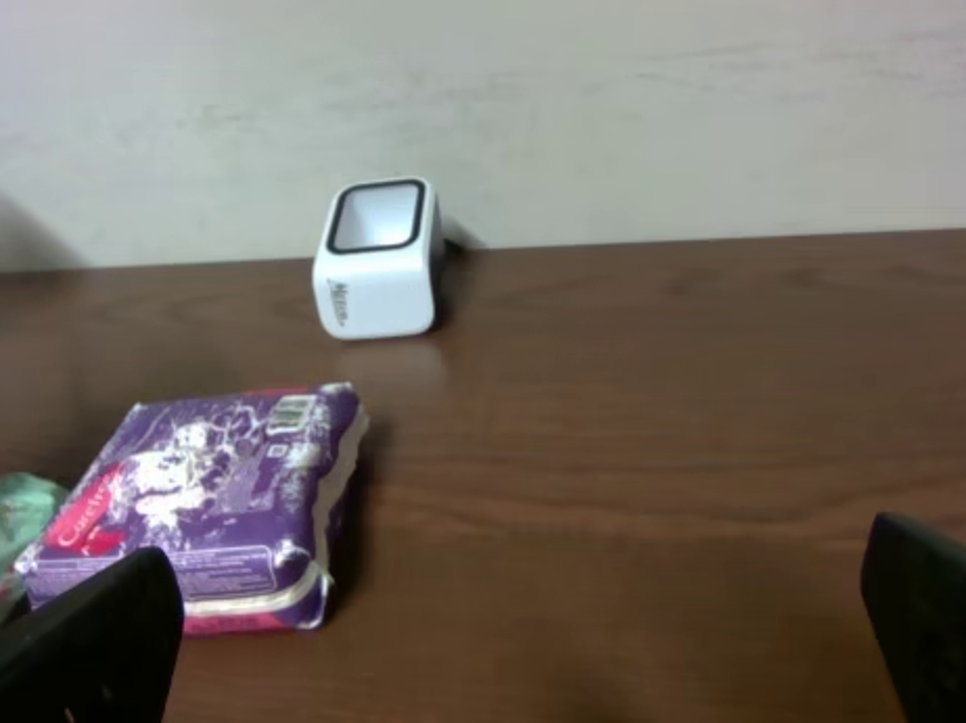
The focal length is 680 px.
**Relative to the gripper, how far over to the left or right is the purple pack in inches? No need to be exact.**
5 left

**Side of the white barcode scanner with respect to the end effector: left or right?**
left

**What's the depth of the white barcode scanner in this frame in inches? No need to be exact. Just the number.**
19

